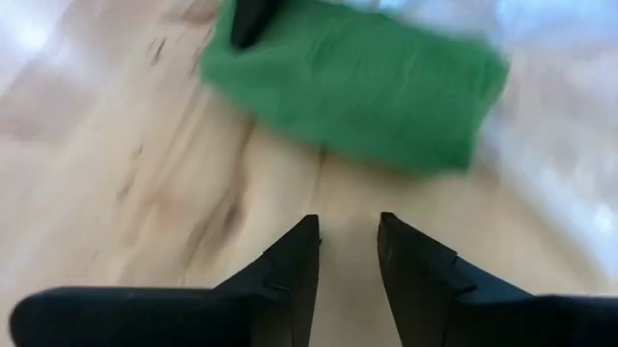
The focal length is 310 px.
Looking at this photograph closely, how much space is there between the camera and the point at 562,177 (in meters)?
0.112

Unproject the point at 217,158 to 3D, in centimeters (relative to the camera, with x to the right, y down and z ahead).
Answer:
(-3.8, -0.7, 12.8)

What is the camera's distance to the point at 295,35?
0.109 metres

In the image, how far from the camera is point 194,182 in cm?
12.3

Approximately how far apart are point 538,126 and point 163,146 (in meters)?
0.150

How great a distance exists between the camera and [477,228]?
4.30 inches

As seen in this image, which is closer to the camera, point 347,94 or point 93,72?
point 347,94

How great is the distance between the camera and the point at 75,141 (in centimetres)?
13.0

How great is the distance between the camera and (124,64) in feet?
0.485

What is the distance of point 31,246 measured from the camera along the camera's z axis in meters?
0.108

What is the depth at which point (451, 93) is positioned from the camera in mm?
100

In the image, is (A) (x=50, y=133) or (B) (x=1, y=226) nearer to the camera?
(B) (x=1, y=226)

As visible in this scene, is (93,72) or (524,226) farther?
(93,72)

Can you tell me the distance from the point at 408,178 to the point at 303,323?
0.068 m

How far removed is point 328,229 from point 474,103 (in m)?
0.065

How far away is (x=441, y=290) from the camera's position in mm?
60

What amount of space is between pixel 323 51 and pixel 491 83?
2.23 inches

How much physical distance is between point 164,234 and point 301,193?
52mm

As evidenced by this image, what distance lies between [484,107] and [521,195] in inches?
1.48

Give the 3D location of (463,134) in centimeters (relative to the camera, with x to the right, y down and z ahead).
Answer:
(4.7, -1.3, 9.8)

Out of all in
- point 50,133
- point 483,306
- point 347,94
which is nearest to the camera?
point 483,306

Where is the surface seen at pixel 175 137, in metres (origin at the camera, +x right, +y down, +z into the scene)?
(-0.057, -0.017, 0.131)

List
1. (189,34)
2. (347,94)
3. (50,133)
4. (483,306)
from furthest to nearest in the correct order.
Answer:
(189,34) → (50,133) → (347,94) → (483,306)
